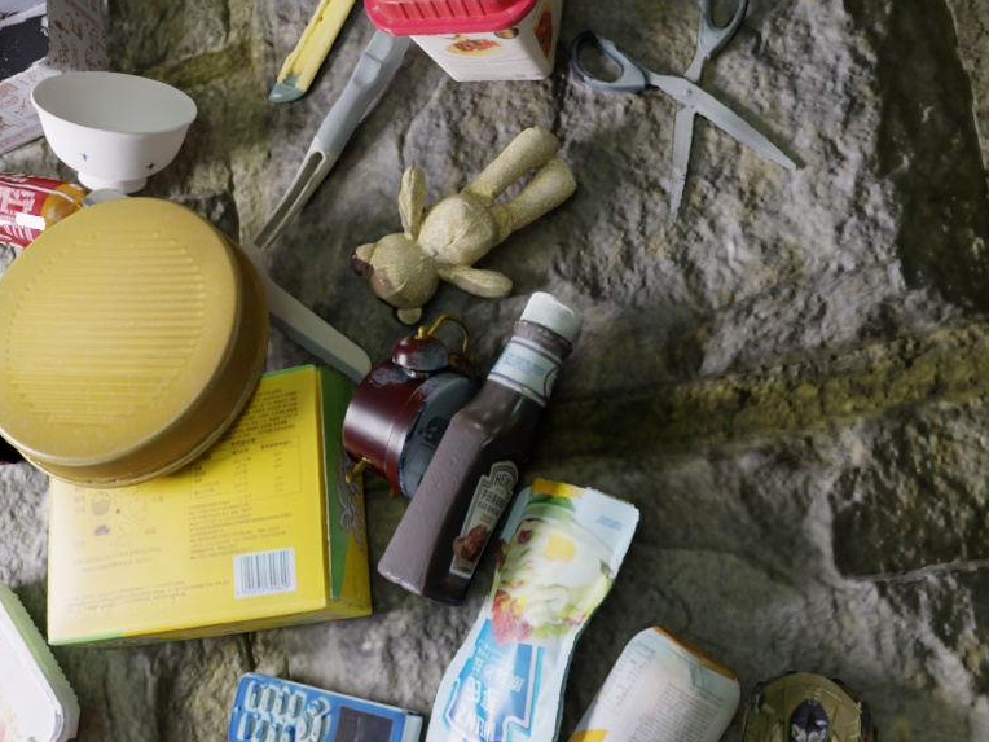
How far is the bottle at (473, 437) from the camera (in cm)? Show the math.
Endpoints: (560, 300), (414, 593)
Real size: about 19.8 cm
Size in pixels = sqrt((560 - 414)^2 + (593 - 300)^2) = 327 px
Focal length: about 1190 px
Depth = focal length * real size / size in pixels = 1190 * 19.8 / 327 = 72.1 cm
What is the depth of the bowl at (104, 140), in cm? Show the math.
Endpoints: (35, 110), (197, 110)
Real size: about 12.0 cm
Size in pixels = 197 - 35 = 162 px
Depth = focal length * real size / size in pixels = 1190 * 12.0 / 162 = 88.1 cm
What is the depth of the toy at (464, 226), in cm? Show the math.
Endpoints: (352, 260), (577, 186)
Real size: about 15.5 cm
Size in pixels = sqrt((577 - 352)^2 + (260 - 186)^2) = 237 px
Depth = focal length * real size / size in pixels = 1190 * 15.5 / 237 = 77.8 cm
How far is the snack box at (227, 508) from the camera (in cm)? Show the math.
Endpoints: (50, 504), (365, 504)
Real size: about 20.8 cm
Size in pixels = 365 - 50 = 315 px
Depth = focal length * real size / size in pixels = 1190 * 20.8 / 315 = 78.6 cm
